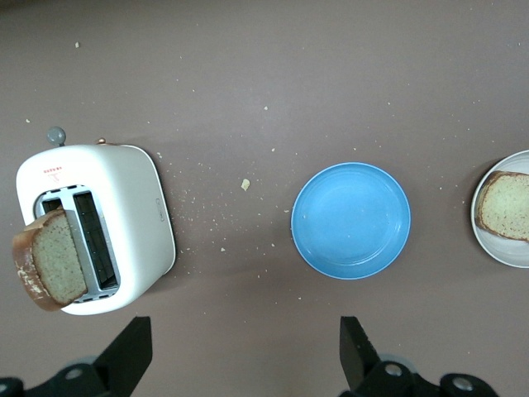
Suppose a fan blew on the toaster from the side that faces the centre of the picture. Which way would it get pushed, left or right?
left
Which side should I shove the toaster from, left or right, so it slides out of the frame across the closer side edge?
right
